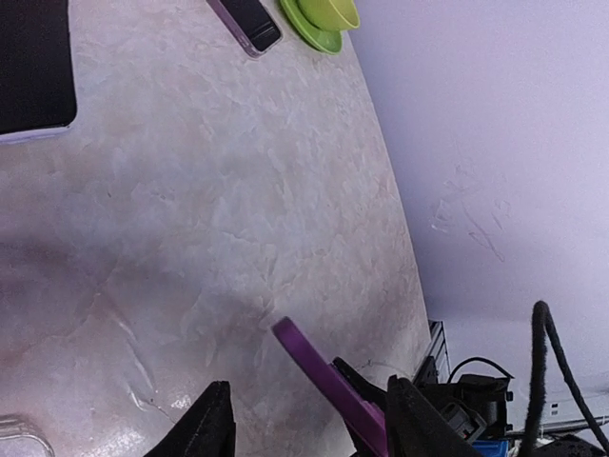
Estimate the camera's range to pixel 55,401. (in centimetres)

Somewhere near 11.7 centimetres.

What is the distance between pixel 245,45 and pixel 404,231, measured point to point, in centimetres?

My estimate is 38.5 centimetres.

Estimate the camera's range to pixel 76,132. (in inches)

Approximately 6.1 inches.

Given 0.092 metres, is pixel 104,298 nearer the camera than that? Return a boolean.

False

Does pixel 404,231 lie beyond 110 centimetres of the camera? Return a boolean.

False

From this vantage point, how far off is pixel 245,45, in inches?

Pixel 245,45 sits about 11.2 inches away.

